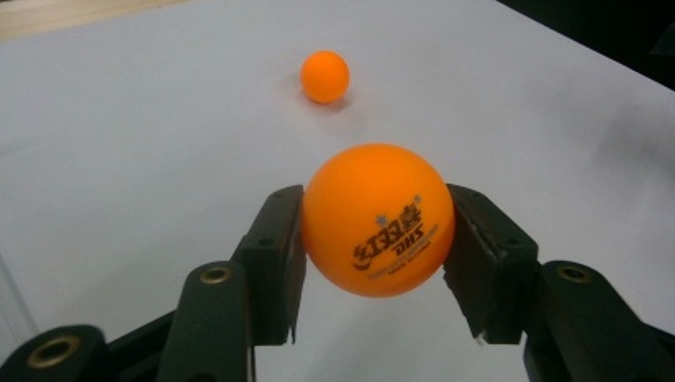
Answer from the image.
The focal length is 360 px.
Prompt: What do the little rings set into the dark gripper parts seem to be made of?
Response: Brass-coloured metal

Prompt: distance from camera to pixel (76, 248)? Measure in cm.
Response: 19.0

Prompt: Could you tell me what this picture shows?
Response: A dark two-fingered gripper holds a printed orange ball above a pale surface, with another orange ball resting farther back.

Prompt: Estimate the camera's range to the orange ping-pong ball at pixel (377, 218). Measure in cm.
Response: 6.8

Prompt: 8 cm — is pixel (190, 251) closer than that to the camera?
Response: no

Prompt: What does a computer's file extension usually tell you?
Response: The file's format

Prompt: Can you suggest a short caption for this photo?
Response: Gripper holding an orange ball

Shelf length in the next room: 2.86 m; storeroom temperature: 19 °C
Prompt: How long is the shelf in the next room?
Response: The shelf in the next room is 2.86 m long.

